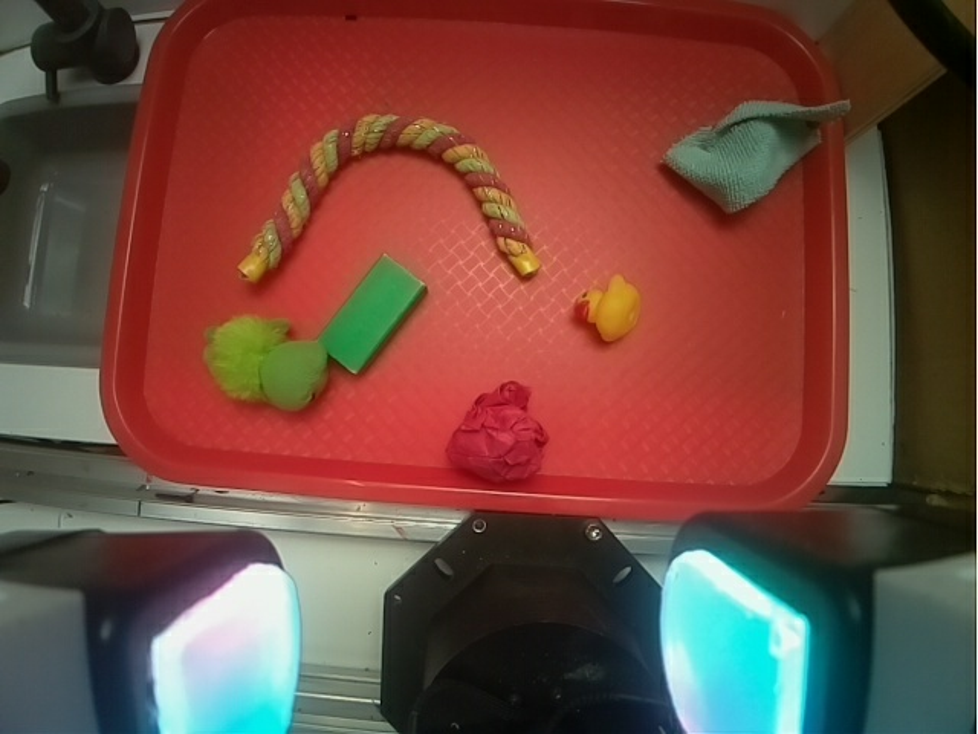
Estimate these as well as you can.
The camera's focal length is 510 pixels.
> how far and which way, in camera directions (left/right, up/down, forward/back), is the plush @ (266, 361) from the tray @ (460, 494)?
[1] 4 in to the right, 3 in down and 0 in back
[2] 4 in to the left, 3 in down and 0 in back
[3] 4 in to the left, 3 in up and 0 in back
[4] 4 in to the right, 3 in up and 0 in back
[3] 4 in to the left, 3 in up and 0 in back
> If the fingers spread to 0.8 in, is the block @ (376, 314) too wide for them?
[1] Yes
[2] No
[1] Yes
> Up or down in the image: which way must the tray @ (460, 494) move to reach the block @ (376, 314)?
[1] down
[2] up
[2] up
